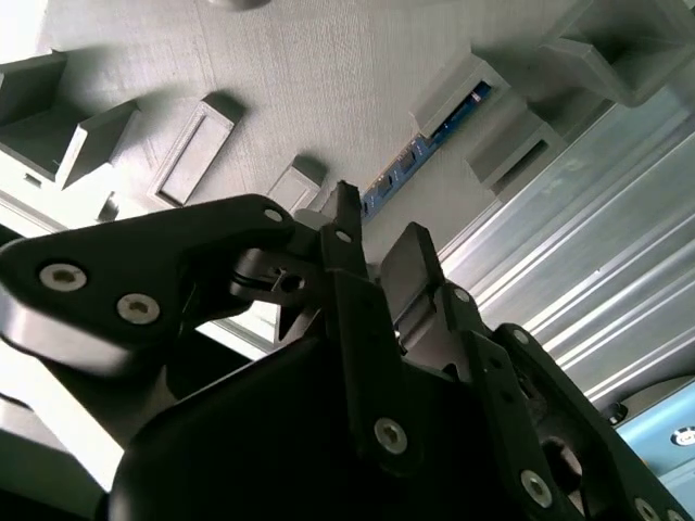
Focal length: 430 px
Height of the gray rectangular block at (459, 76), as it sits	3 centimetres
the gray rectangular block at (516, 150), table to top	3 centimetres
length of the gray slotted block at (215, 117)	6 centimetres
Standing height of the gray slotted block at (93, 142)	4 centimetres
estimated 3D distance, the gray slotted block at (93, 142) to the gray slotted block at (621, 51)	22 centimetres
